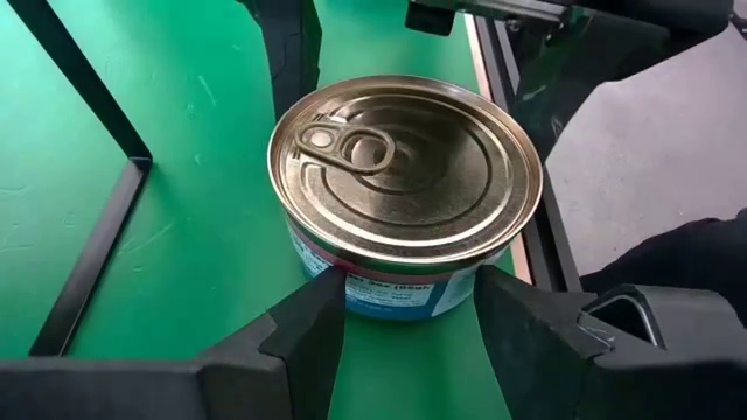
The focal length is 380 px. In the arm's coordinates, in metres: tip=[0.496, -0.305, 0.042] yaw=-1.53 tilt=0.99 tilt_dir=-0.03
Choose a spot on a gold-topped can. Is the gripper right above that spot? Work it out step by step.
Gold-topped can: at (406, 186)
Where the gripper would land: (411, 279)
Gap right in the picture ≈ -0.004 m
Gap up in the picture ≈ 0.018 m
Picture right, in the arm's axes = (cos(yaw), sin(yaw)) = (cos(-1.53), sin(-1.53)) = (0.041, -0.999)
Picture up, in the arm's axes = (-sin(yaw), cos(yaw)) = (0.999, 0.041)
Move = gap right × picture right + gap up × picture up = -0.004 × (0.041, -0.999) + 0.018 × (0.999, 0.041) = (0.018, 0.005) m
New position = tip + move = (0.496, -0.305) + (0.018, 0.005) = (0.514, -0.300) m
Length of the move = √(0.018² + 0.005²) = 0.019 m
Lined up (within 0.02 m)? 0.019 < 0.02, so yes
